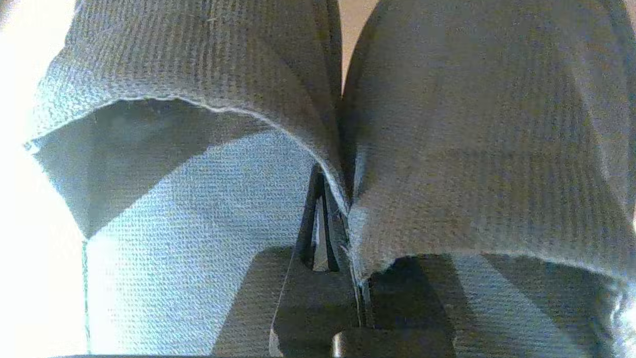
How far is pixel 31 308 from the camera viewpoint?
0.286 meters

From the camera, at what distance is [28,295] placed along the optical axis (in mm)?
286

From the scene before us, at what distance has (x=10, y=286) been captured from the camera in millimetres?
287

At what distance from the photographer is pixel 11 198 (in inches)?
11.38

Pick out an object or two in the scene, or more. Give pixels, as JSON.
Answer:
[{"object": "slippers", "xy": [285, 76]}]

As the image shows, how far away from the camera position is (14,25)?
214mm

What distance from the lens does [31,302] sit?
11.27 inches

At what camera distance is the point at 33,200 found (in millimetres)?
287
